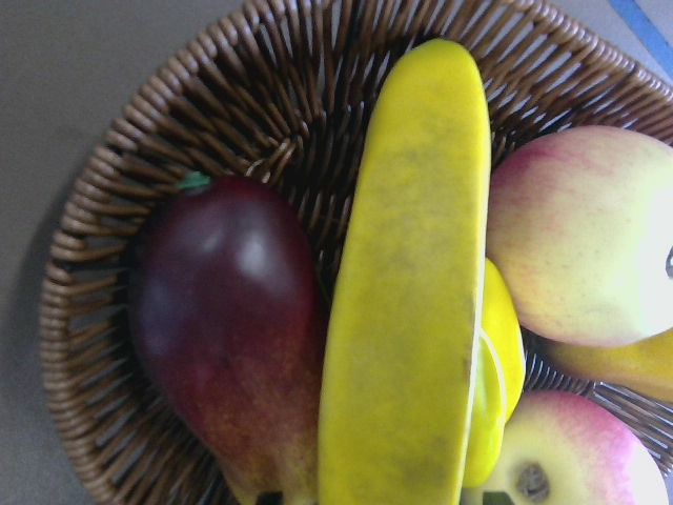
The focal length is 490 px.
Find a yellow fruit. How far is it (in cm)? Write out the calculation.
Pixel: (403, 334)
Opposite edges: (340, 268), (481, 281)
Size in the image = sqrt((481 - 340)**2 + (281 - 268)**2) = 142 px
Physical size ~ 3.5 cm
Depth = focal length * physical size / size in the image = 490 * 3.5 / 142 = 12.1 cm
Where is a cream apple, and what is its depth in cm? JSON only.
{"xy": [580, 231], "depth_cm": 15.4}
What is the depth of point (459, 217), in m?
0.119
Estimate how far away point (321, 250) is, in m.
0.191
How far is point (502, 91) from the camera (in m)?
0.183
